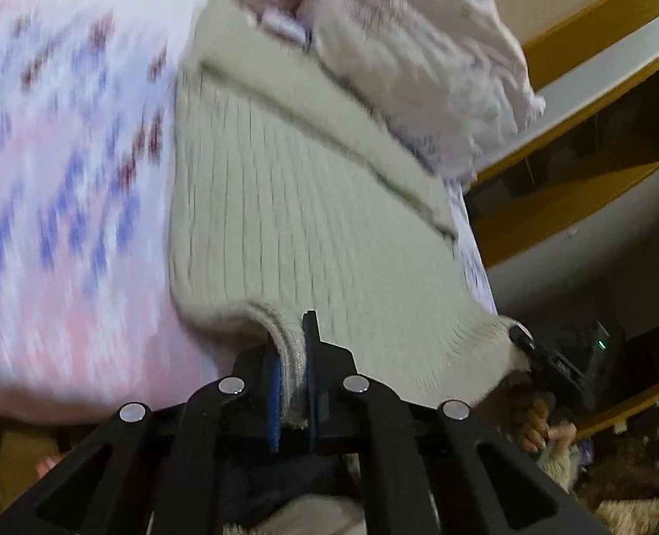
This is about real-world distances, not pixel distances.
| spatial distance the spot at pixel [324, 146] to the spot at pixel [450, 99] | 12.7 inches |
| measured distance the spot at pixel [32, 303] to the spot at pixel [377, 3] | 19.9 inches |
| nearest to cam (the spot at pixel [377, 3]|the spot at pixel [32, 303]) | the spot at pixel [32, 303] |
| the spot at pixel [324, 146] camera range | 12.3 inches |
